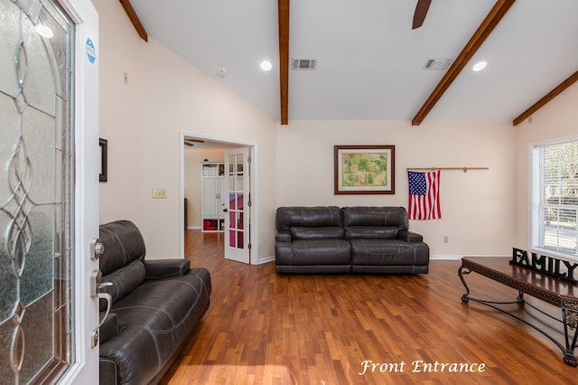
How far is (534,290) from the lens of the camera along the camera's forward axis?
2115 millimetres

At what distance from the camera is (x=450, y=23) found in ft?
9.58

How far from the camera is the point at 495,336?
7.30 feet

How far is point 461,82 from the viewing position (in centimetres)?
381

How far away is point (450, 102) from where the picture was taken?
423 centimetres

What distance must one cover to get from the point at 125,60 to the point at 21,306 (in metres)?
3.02

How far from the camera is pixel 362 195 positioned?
15.6 feet

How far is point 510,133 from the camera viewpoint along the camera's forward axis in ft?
15.3

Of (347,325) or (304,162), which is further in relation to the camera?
(304,162)

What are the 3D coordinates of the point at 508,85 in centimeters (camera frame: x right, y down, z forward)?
(330, -160, 386)

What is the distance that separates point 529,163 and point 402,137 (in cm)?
209

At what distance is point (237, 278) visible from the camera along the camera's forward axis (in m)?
3.64

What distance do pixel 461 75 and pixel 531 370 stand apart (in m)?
3.53

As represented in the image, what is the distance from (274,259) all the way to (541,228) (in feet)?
14.8

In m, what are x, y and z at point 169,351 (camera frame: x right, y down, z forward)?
(-0.75, 0.99, 1.62)

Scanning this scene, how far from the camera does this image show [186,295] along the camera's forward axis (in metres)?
1.99

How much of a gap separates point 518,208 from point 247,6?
5.38 m

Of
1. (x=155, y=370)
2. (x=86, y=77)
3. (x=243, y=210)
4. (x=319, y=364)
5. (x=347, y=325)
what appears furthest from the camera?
(x=243, y=210)

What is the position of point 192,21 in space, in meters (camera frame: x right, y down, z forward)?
(-1.09, -1.93, 2.91)

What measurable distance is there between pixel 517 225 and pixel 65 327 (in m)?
6.12

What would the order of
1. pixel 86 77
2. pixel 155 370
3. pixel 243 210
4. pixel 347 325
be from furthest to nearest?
pixel 243 210
pixel 347 325
pixel 155 370
pixel 86 77

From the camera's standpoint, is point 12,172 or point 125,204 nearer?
point 12,172

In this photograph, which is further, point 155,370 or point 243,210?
point 243,210
